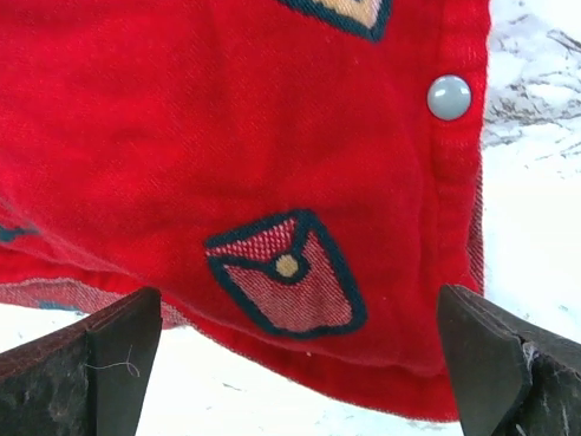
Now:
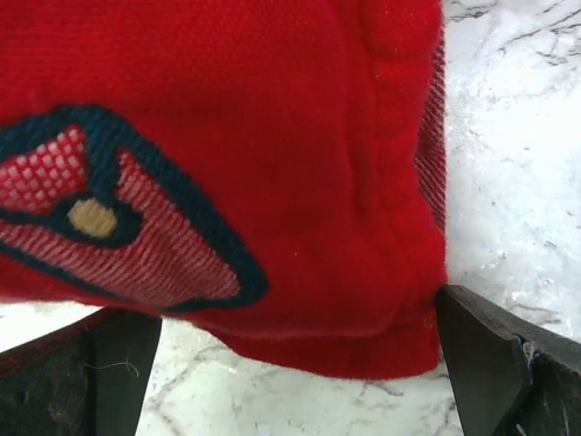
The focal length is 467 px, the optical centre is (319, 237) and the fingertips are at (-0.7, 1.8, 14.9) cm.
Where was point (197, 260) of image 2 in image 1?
[332, 296]
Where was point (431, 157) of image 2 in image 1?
[473, 245]
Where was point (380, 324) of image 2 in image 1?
[431, 362]
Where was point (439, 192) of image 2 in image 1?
[479, 271]
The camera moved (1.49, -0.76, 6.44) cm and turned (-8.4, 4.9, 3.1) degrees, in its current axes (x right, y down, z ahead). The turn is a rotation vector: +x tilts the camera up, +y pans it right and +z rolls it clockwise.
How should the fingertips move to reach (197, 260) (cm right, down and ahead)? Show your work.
Match in image 1: (332, 296)
Lens distortion: small
With the camera's turn undone = (332, 296) rotated by (8.4, -4.9, -3.1) degrees = (293, 228)
Parallax in x = 293 - 197 = 96 px
Pixels from centre = 293 - 319 = -26 px
Depth = (focal length * move right - pixels from centre * move ahead) / parallax = (467 * 1.49 - (-26) * 6.44) / 96 = (695.83 - (-167.44)) / 96 = 863.27 / 96 = 9.0 cm
Right of the camera = (x - centre x) * depth / focal length = (197 - 319) * 9.0 / 467 = -2.4 cm
Down from the camera = (y - centre y) * depth / focal length = (260 - 237) * 9.0 / 467 = 0.4 cm
Offset = (right, down, depth) - fingertips = (-2.4, 0.4, 9.0) - (-0.7, 1.8, 14.9) = (-1.7, -1.4, -5.9) cm
Between the fingers? no
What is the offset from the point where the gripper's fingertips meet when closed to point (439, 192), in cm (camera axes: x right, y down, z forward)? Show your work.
Match in image 1: (479, 271)
Lens distortion: small
With the camera's turn undone = (479, 271) rotated by (8.4, -4.9, -3.1) degrees = (435, 195)
Parallax in x = 435 - 439 = -4 px, too small to triangulate
Depth ≈ 15.1 cm
Right of the camera = (x - centre x) * depth / focal length = (439 - 319) * 15.1 / 467 = 3.9 cm
Down from the camera = (y - centre y) * depth / focal length = (192 - 237) * 15.1 / 467 = -1.5 cm
Offset = (right, down, depth) - fingertips = (3.9, -1.5, 15.1) - (-0.7, 1.8, 14.9) = (4.6, -3.3, 0.2) cm
Between the fingers? no
